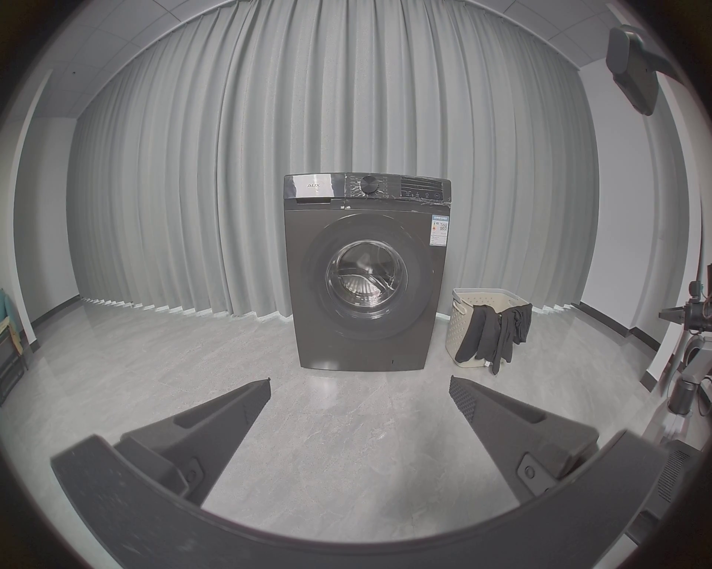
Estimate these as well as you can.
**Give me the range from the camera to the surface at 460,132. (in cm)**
95.3

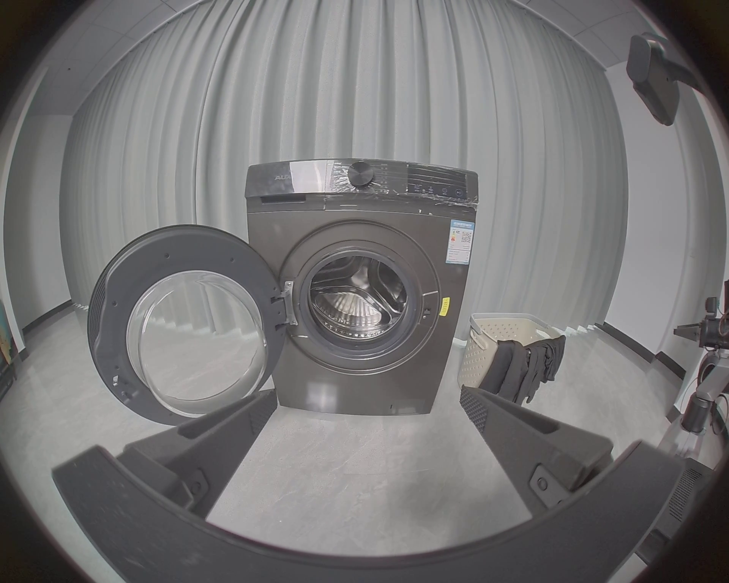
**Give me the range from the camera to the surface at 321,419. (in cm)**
65.9

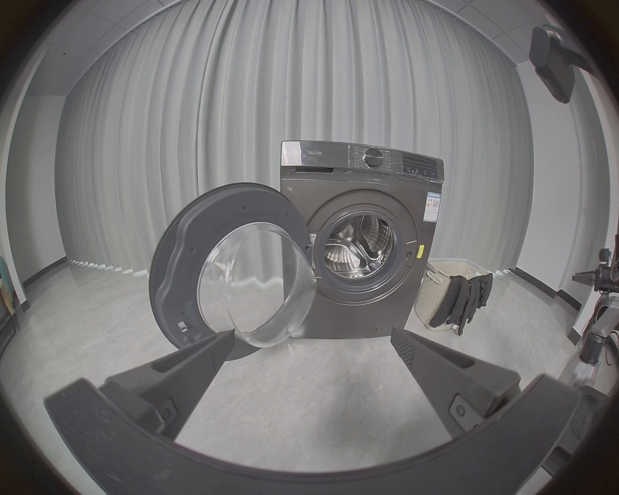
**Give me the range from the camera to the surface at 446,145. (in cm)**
90.6

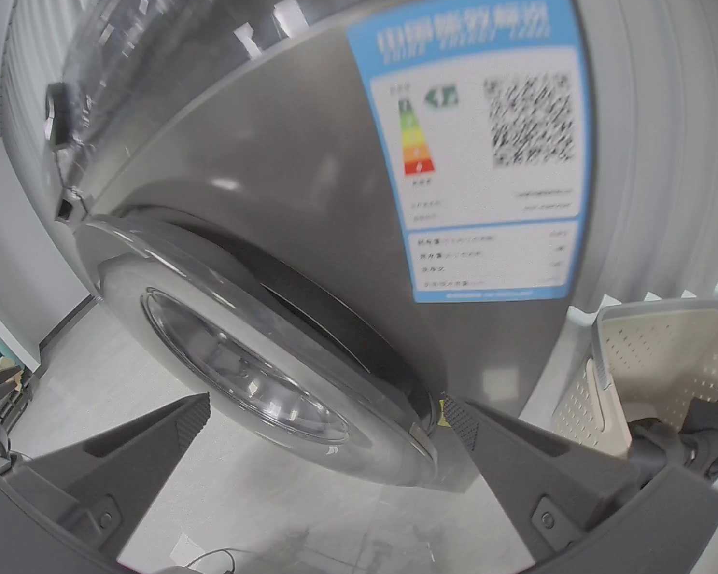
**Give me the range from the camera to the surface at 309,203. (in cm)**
9.7

